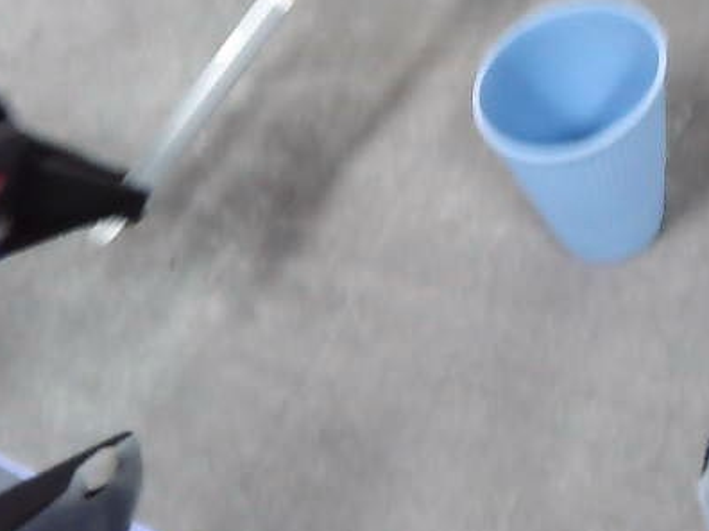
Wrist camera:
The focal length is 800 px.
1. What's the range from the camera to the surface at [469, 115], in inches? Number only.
19.5
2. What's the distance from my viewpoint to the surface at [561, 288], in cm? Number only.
40.9
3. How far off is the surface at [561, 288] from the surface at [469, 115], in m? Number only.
0.140
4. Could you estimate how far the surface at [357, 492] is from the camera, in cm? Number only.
40.4
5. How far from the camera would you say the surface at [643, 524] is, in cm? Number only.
33.5
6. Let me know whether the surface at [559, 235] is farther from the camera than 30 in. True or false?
false
